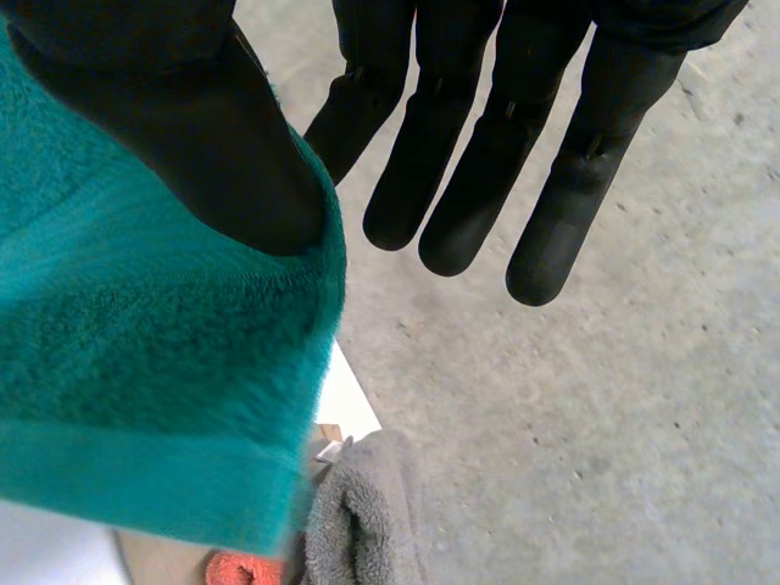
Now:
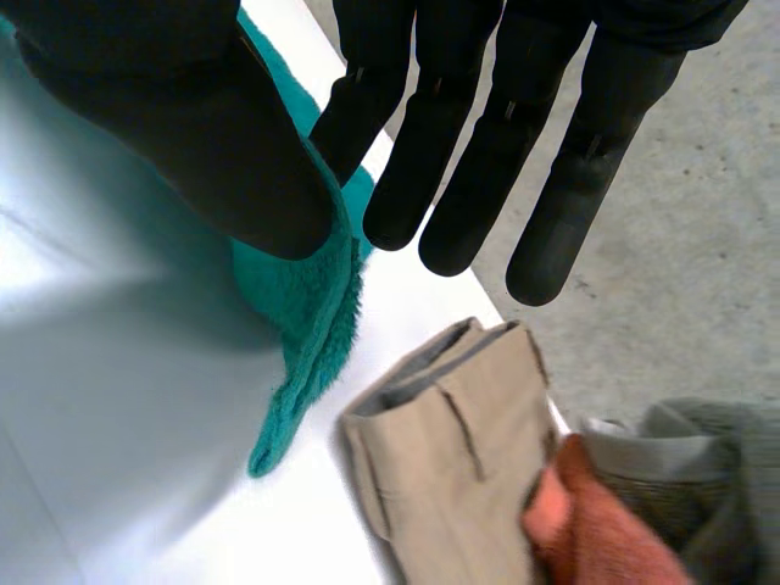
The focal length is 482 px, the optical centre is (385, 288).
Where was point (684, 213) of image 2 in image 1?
[473, 277]
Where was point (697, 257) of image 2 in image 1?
[482, 312]
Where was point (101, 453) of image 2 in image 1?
out of view
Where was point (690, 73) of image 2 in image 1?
hidden
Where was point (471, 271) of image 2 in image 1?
hidden
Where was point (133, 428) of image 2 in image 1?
out of view
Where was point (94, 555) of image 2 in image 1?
out of view
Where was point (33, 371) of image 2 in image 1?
out of view
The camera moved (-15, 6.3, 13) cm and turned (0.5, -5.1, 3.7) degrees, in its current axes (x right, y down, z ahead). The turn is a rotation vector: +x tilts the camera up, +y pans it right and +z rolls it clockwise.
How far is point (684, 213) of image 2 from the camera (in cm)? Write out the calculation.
Same point in image 1: (473, 277)
Lens distortion: small
With the camera's turn undone = (473, 277) rotated by (-0.5, 5.1, -3.7) degrees = (517, 274)
Disparity in x = 517 − 684 = -167 px
Pixels from centre = 517 − 385 = 132 px
Depth = (focal length × move right − pixels from centre × move ahead) ÷ disparity = (482 × (-15) − 132 × 13) ÷ (-167) = (-7230 − 1716) ÷ (-167) = -8946 ÷ (-167) = 53.6 cm
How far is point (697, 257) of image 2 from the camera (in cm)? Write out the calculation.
Same point in image 1: (482, 312)
Lens distortion: small
With the camera's turn undone = (482, 312) rotated by (-0.5, 5.1, -3.7) degrees = (529, 309)
Disparity in x = 529 − 697 = -168 px
Pixels from centre = 529 − 385 = 144 px
Depth = (focal length × move right − pixels from centre × move ahead) ÷ disparity = (482 × (-15) − 144 × 13) ÷ (-168) = (-7230 − 1872) ÷ (-168) = -9102 ÷ (-168) = 54.2 cm
